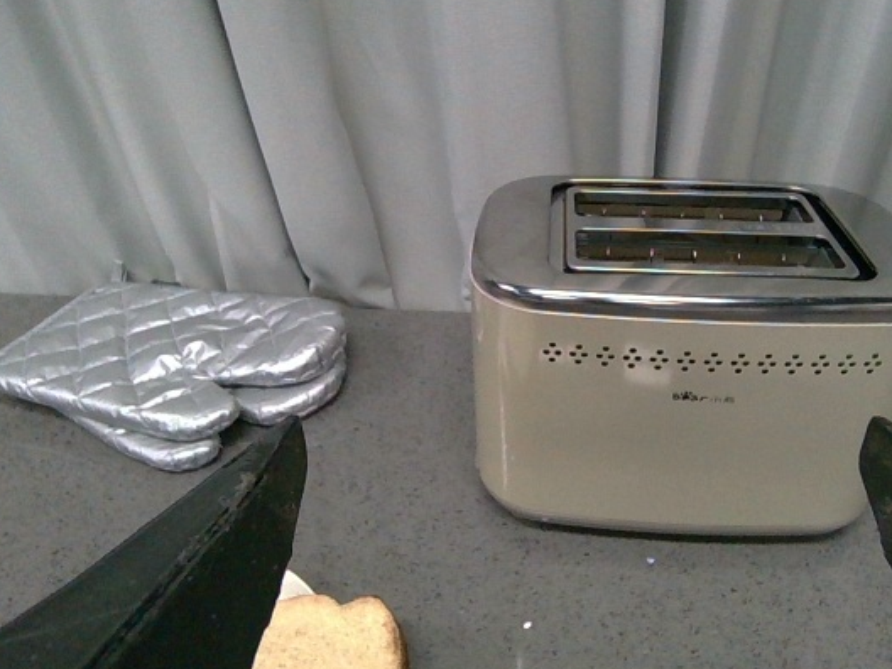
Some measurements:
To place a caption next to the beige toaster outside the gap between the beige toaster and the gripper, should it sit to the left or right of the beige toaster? right
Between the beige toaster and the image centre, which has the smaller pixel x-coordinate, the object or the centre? the centre
